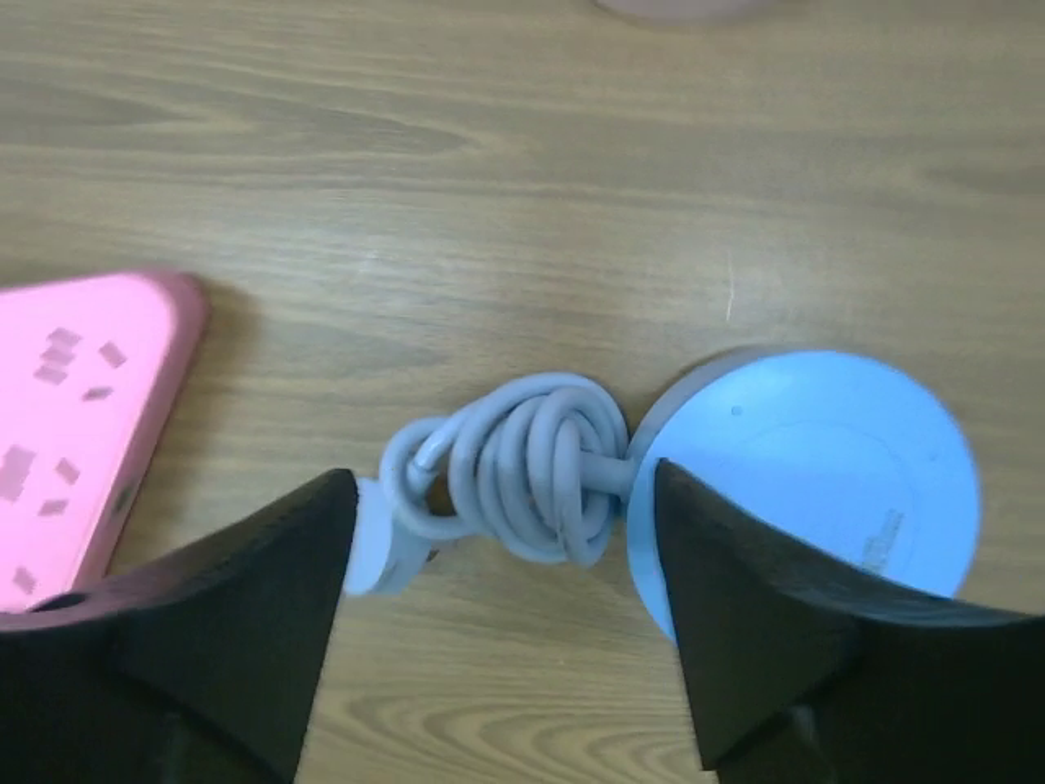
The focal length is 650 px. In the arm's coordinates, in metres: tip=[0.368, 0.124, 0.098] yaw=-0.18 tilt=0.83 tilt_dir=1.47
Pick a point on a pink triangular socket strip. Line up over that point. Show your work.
Pink triangular socket strip: pixel (95, 350)
Where the gripper would land: (518, 459)
Offset right in the image ≈ -0.124 m
Offset up in the image ≈ 0.032 m
Image right, in the arm's axes = (cos(yaw), sin(yaw)) = (cos(-0.18), sin(-0.18)) = (0.984, -0.179)
Image up, in the arm's axes = (-sin(yaw), cos(yaw)) = (0.179, 0.984)
Move = offset right * image right + offset up * image up = -0.124 * (0.984, -0.179) + 0.032 * (0.179, 0.984) = (-0.116, 0.054) m
New position = tip + move = (0.368, 0.124) + (-0.116, 0.054) = (0.252, 0.178) m
Distance to move = sqrt((-0.116)^2 + 0.054^2) = 0.128 m
Lined up before the move (within 0.02 m)? 0.128 >= 0.02, so no
